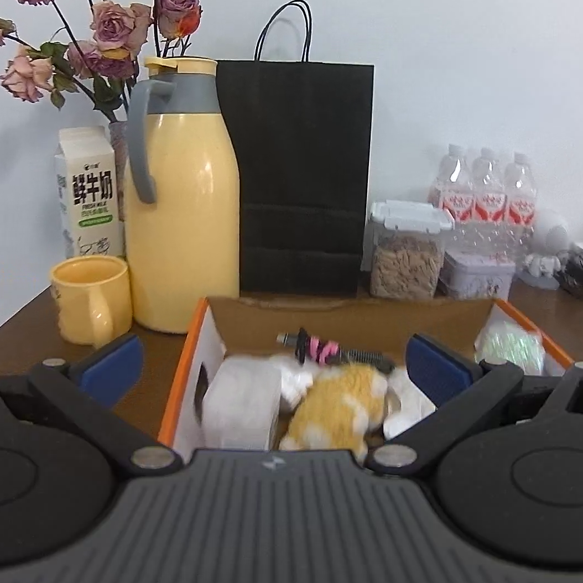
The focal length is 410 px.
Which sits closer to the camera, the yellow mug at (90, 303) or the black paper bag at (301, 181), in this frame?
From the camera's viewpoint, the closer of the yellow mug at (90, 303) and the black paper bag at (301, 181) is the yellow mug.
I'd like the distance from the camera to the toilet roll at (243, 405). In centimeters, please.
In this image, the depth of the toilet roll at (243, 405) is roughly 23.7 cm.
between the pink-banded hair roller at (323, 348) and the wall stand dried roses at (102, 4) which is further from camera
Between the pink-banded hair roller at (323, 348) and the wall stand dried roses at (102, 4), the more distant from the lens is the wall stand dried roses.
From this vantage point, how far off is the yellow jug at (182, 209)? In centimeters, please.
From the viewpoint of this photo, the yellow jug at (182, 209) is 43.0 cm away.
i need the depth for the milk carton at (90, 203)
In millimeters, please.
The milk carton at (90, 203) lies at roughly 518 mm from the camera.
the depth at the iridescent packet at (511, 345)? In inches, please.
The estimated depth of the iridescent packet at (511, 345) from the camera is 11.3 in.
